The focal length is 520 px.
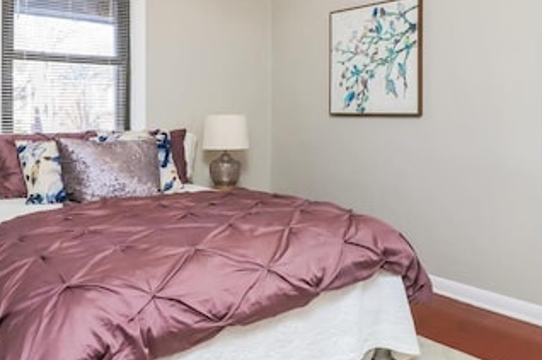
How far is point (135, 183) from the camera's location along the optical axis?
3000mm

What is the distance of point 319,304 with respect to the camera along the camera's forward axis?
2.19m

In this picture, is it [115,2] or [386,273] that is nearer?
[386,273]

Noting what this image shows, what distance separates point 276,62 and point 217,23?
0.65 m

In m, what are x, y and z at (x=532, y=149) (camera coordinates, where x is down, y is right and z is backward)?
(-0.18, 1.49, -2.95)

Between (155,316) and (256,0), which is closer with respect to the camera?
(155,316)

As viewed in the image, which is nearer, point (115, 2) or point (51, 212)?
point (51, 212)

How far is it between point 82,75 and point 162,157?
0.90 metres

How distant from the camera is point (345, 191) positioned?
407 centimetres

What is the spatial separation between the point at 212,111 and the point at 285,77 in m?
0.72

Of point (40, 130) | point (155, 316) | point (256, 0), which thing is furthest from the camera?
point (256, 0)

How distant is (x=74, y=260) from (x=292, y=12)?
3182mm

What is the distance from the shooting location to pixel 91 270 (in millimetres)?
1718

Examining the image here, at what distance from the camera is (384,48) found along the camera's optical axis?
3617mm

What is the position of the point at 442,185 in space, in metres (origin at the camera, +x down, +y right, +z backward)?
(0.02, 1.11, -3.41)

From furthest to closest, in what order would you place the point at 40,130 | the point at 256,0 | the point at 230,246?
1. the point at 256,0
2. the point at 40,130
3. the point at 230,246

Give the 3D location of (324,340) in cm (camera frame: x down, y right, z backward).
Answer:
(63, 22, -219)

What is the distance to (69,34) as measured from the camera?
3.52m

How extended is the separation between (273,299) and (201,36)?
280 cm

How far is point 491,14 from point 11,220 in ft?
9.25

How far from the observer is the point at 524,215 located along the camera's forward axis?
3.04 metres

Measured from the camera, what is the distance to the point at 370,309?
238 cm

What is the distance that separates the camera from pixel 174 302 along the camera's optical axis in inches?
66.7
